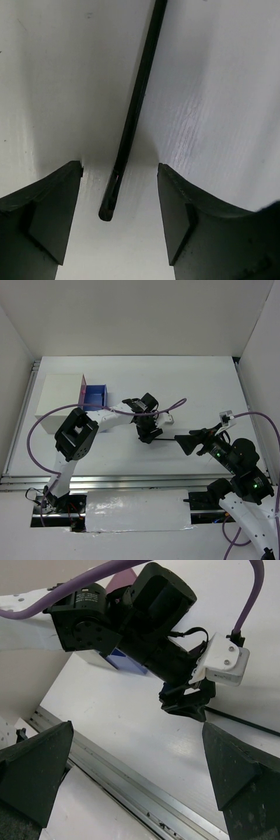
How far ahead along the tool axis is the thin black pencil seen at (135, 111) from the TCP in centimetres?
Along the tool axis, the thin black pencil seen at (135, 111) sits beyond the tool tip by 2.1 cm.
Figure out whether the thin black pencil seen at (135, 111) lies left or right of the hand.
The thin black pencil seen at (135, 111) lies to the gripper's right.
